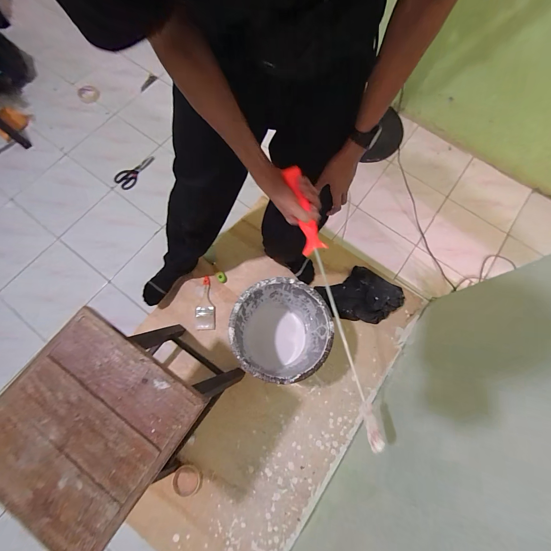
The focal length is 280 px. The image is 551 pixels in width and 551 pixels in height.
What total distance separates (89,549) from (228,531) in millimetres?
608

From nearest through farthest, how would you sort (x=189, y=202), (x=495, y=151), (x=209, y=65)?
1. (x=209, y=65)
2. (x=189, y=202)
3. (x=495, y=151)

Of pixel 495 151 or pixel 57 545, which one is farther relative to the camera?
pixel 495 151

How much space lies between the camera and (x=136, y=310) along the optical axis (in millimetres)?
1187

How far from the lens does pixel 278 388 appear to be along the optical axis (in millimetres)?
1032

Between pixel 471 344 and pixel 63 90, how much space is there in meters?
1.966

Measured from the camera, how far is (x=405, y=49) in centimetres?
38.0

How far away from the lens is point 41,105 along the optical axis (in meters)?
1.296

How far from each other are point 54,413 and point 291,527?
0.814 metres

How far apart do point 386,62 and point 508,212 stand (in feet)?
4.101

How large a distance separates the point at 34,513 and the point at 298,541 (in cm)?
76.2

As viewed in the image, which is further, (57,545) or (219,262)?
(219,262)

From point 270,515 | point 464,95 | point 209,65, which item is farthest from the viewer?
point 464,95

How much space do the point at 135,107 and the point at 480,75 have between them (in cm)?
147.1

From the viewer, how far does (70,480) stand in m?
0.453

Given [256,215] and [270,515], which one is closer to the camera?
[270,515]

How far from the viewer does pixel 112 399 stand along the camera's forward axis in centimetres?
48.8

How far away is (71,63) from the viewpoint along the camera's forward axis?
1.380 metres

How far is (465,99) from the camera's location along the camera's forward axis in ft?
3.886

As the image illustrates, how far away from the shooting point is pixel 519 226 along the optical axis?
124.9 centimetres

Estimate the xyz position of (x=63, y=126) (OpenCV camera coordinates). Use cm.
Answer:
(-95.7, -67.5, 126.5)

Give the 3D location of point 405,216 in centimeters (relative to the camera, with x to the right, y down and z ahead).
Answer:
(57.9, -26.1, 124.5)

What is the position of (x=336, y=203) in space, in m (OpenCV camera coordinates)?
(0.139, -0.165, 0.639)
